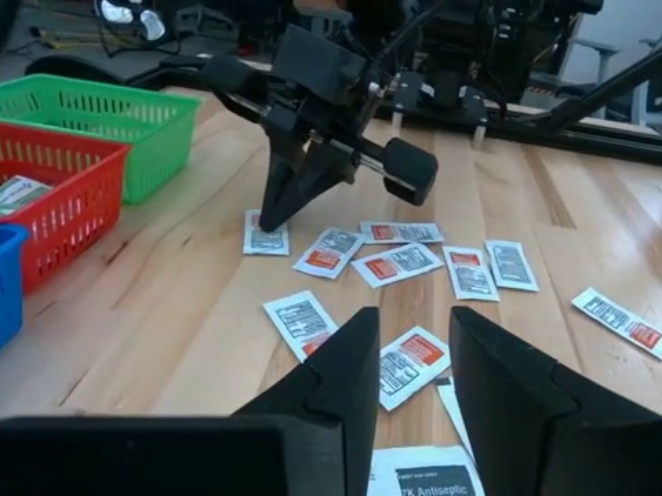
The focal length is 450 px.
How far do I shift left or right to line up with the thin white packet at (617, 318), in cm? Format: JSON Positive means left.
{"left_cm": -15.2}

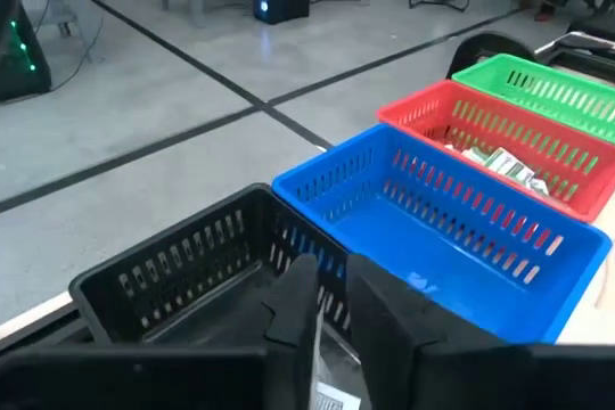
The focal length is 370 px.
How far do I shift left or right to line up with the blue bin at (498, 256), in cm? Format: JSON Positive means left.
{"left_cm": -11.9}

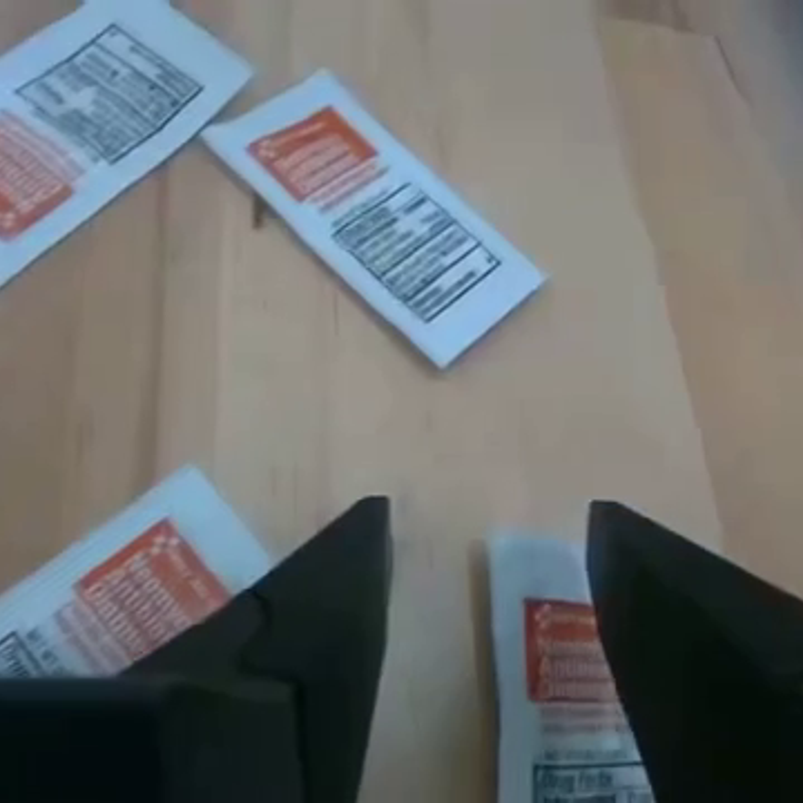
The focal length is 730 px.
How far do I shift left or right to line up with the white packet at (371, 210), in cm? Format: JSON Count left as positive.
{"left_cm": 2.0}

